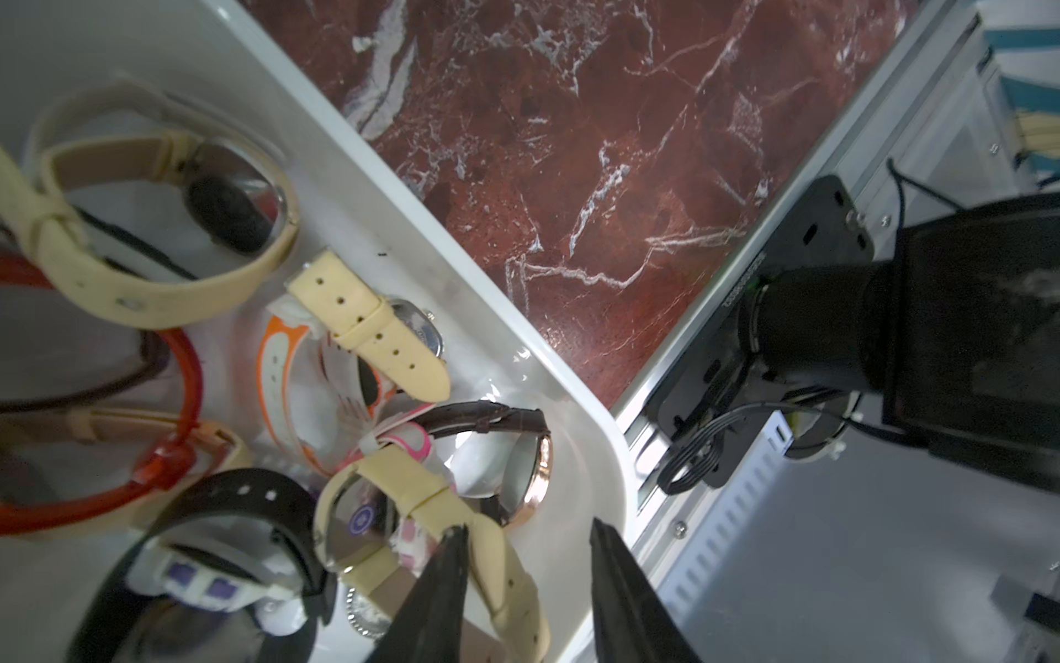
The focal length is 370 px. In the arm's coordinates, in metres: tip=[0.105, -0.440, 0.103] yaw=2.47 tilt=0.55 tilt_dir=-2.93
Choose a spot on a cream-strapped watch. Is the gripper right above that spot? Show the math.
Cream-strapped watch: at (421, 500)
Spot straight below the gripper: (469, 446)
Offset right in the picture ≈ -0.024 m
Offset up in the picture ≈ 0.005 m, ignoring height (the point only appears below the landing spot because of the viewpoint)
Picture right, in the arm's axes = (cos(yaw), sin(yaw)) = (cos(2.47), sin(2.47)) = (-0.783, 0.622)
Picture up, in the arm's axes = (-sin(yaw), cos(yaw)) = (-0.622, -0.783)
Move = offset right * picture right + offset up * picture up = -0.024 * (-0.783, 0.622) + 0.005 * (-0.622, -0.783) = (0.016, -0.019) m
Goal = tip + move = (0.105, -0.440) + (0.016, -0.019) = (0.121, -0.459) m
Distance to move = sqrt(0.016^2 + (-0.019)^2) = 0.025 m
Lined up (within 0.02 m)? 0.025 >= 0.02, so no
